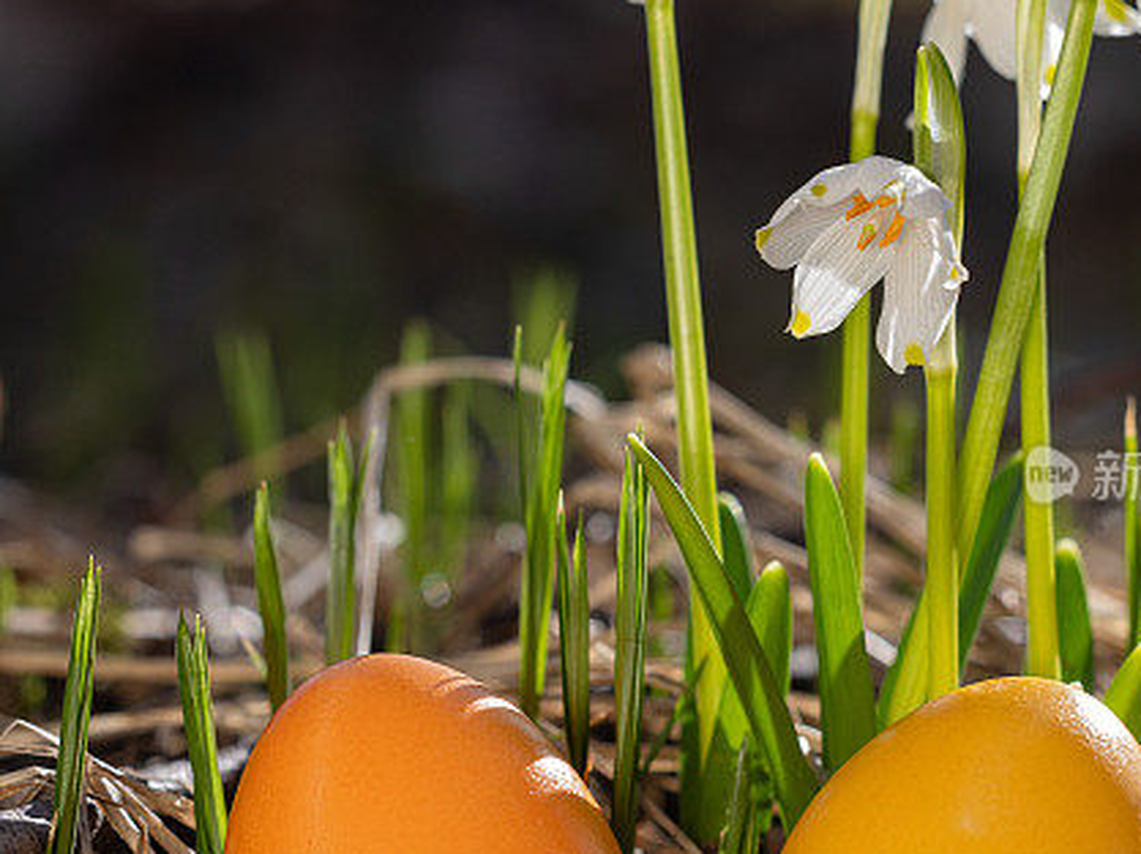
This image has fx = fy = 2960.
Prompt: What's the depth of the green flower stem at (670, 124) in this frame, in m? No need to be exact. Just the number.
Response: 0.33

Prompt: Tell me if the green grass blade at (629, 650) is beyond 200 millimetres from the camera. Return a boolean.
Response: true

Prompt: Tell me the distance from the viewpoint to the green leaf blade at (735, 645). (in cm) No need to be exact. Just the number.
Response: 32

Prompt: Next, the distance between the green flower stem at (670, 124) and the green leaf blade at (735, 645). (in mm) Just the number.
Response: 59

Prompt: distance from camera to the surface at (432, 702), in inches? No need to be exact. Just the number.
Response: 12

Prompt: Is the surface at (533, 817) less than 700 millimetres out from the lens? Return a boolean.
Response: true

